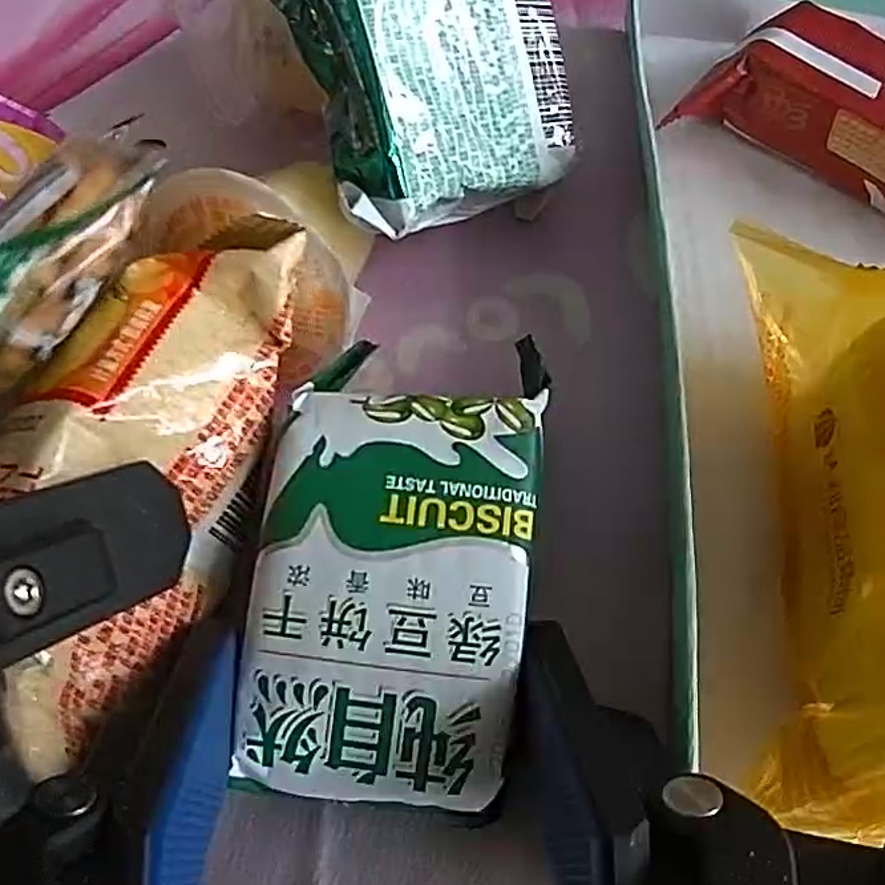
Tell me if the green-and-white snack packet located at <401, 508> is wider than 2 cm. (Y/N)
Y.
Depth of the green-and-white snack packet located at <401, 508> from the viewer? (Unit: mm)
117 mm.
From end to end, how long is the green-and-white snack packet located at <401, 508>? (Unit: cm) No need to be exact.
6 cm.
